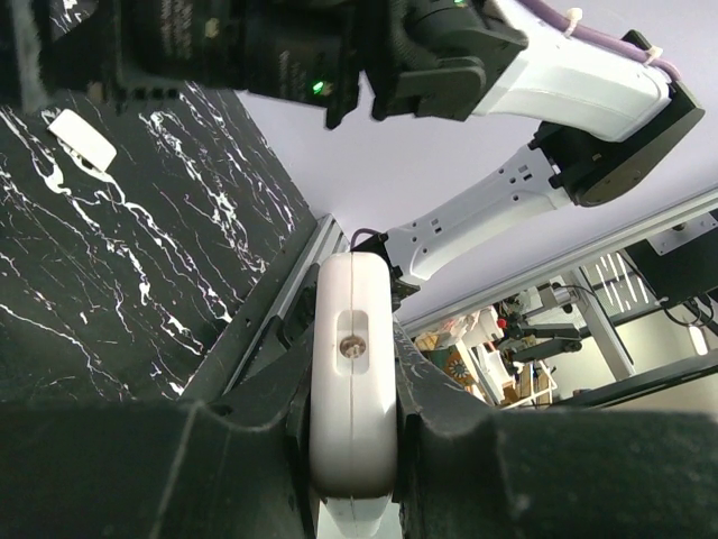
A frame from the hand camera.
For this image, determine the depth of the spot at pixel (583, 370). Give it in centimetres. Roughly 420.1cm from the viewpoint.
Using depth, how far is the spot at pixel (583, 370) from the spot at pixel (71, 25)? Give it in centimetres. Roughly 465.2cm in a straight line.
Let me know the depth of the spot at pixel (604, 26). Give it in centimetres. I'd estimate 67.1cm.
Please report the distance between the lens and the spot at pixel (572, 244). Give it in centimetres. The depth is 83.7cm.
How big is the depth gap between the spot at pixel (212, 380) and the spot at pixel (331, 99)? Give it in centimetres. It's 15.1cm farther away.
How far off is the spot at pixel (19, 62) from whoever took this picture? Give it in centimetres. 18.2cm or so.
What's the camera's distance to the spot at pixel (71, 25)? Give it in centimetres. Around 41.6cm.
